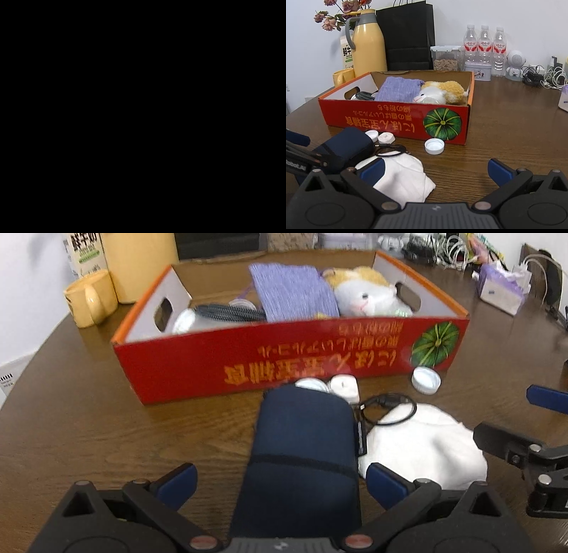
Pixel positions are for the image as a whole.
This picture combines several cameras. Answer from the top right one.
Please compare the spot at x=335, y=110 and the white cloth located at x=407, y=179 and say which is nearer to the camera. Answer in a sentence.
Between the spot at x=335, y=110 and the white cloth located at x=407, y=179, the one closer to the camera is the white cloth located at x=407, y=179.
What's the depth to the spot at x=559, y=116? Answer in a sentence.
The depth of the spot at x=559, y=116 is 30.6cm.
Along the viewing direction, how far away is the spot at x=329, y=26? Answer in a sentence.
Looking through the camera, the spot at x=329, y=26 is about 53.8cm away.
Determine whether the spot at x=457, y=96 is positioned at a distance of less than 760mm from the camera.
yes
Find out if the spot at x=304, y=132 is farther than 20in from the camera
no
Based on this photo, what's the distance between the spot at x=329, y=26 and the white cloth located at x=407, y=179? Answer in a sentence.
The spot at x=329, y=26 and the white cloth located at x=407, y=179 sit about 73.4cm from each other.
